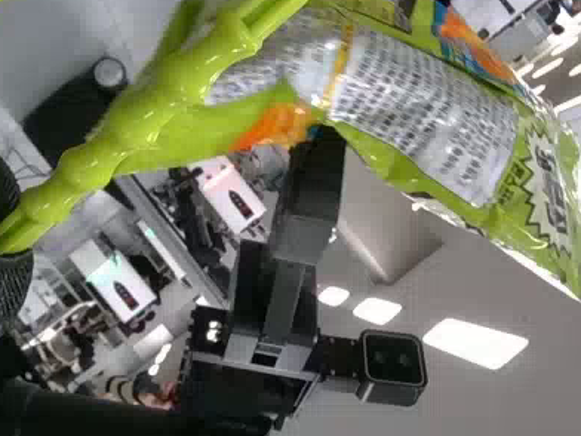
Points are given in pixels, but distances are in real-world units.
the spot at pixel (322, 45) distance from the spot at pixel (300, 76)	1.1 cm
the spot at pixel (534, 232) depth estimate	21.6 cm
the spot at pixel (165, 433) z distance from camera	43.2 cm
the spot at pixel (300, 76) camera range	18.2 cm
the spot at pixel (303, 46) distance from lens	18.1 cm
